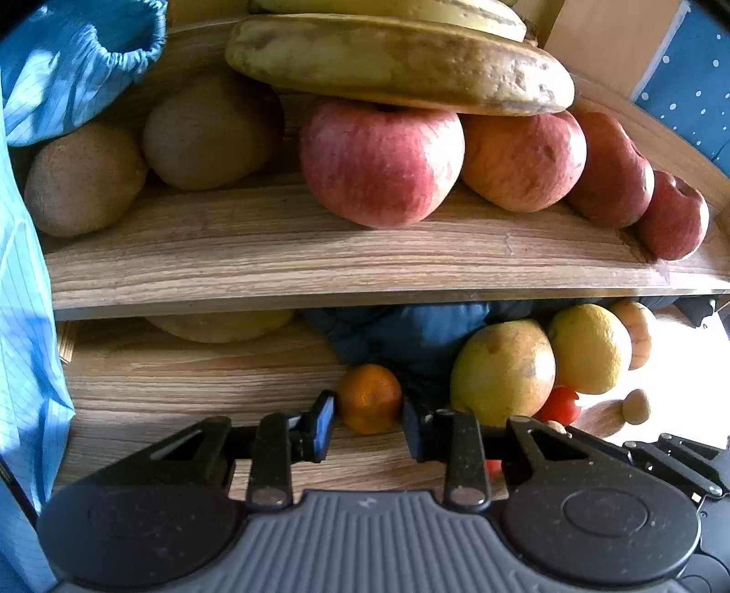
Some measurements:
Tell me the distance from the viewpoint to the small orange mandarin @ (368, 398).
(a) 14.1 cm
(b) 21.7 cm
a
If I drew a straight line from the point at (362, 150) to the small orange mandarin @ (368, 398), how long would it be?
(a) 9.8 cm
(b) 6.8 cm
a
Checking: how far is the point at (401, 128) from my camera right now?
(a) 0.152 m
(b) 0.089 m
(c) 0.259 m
b
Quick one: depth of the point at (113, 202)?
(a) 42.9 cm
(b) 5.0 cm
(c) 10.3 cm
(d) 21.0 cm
c
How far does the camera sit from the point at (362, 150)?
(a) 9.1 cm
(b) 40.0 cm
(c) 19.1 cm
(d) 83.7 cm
a
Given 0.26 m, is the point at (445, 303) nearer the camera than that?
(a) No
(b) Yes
b
